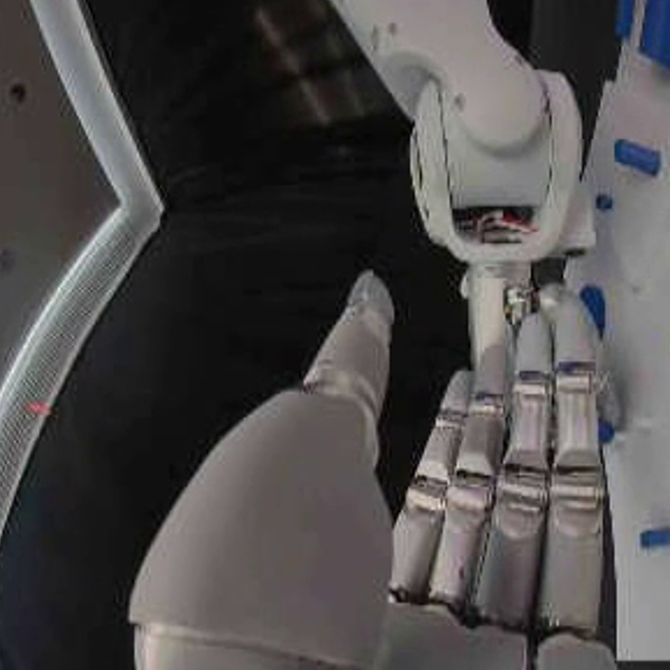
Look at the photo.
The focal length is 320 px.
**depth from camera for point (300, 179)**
1.43 m

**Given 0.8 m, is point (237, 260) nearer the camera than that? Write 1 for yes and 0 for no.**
0

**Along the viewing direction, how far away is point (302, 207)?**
1.29 m

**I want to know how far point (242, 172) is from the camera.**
1.47 m

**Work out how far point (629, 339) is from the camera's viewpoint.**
0.21 m

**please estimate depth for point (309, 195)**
1.33 m

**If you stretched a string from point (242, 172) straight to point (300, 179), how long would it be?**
0.30 m

